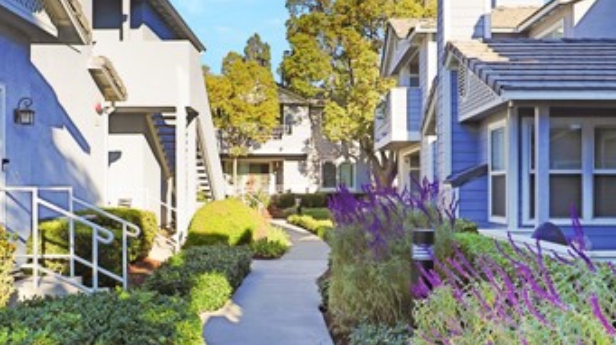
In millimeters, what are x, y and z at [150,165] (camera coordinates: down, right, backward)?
(-172, -3930, -16677)

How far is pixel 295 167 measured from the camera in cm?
3424

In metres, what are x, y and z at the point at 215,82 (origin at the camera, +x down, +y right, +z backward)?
(-4.19, -4.30, -31.33)

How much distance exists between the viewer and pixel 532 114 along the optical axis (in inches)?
430

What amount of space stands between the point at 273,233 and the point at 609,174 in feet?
28.1

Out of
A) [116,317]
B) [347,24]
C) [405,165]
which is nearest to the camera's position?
[116,317]

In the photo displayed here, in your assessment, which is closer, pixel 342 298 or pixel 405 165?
pixel 342 298

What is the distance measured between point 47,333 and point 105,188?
8.26 metres

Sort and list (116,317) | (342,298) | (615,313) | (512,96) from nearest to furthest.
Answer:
(615,313) < (116,317) < (342,298) < (512,96)

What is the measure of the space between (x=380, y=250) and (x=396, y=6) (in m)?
25.3

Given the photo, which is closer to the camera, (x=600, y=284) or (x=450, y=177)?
(x=600, y=284)

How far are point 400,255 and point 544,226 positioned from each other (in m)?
2.27

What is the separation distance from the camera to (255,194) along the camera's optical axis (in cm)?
2902

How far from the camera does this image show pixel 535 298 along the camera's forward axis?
394cm

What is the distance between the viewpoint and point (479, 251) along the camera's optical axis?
21.4ft

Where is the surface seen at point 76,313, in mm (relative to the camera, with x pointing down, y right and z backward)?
(1168, -1914, -5454)

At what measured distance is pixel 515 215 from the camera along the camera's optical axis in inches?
431

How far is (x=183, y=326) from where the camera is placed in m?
5.05

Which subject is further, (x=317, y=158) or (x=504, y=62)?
(x=317, y=158)

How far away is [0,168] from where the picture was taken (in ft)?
28.4

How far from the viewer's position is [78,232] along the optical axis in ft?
31.5

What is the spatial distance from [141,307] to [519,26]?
15.0 meters

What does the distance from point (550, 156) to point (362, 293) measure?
17.7 ft
